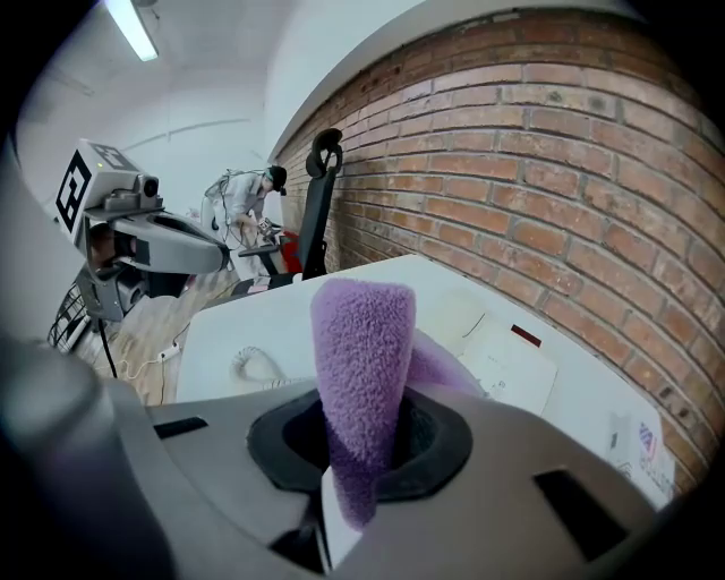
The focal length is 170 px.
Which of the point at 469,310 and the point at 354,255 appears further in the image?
the point at 354,255

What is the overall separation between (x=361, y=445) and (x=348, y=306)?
2.35 inches

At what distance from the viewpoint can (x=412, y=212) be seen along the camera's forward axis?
50.0cm

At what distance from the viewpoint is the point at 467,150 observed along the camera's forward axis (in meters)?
0.30

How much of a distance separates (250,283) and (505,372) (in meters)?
1.13

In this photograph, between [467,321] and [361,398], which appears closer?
[361,398]

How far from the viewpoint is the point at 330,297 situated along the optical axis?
0.211ft

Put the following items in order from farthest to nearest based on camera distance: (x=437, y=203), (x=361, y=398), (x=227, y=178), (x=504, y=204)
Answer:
(x=227, y=178)
(x=437, y=203)
(x=504, y=204)
(x=361, y=398)

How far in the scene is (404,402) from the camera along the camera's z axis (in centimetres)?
6.8

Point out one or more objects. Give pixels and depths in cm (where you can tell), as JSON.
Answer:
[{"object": "cloth", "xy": [360, 340], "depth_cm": 5.9}, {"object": "cord", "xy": [252, 364]}]

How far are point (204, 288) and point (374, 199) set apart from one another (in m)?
2.40

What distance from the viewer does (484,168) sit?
0.29 m

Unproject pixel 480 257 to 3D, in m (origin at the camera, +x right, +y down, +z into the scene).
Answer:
(0.283, -0.074, 0.366)

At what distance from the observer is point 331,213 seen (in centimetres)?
97.6

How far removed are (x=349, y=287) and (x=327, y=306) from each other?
0.01 meters

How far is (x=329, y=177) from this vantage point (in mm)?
446

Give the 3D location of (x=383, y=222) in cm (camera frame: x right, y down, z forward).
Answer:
(7.4, -25.1, 62.7)

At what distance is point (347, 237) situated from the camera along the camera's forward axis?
89.0 cm
